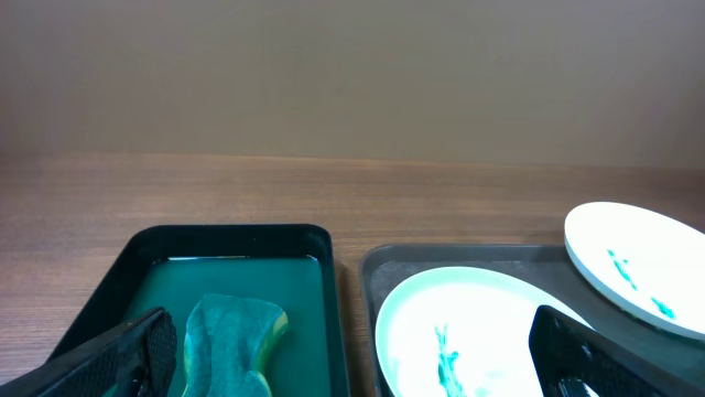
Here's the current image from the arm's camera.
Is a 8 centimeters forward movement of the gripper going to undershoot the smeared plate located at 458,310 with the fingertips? yes
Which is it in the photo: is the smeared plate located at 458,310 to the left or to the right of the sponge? right
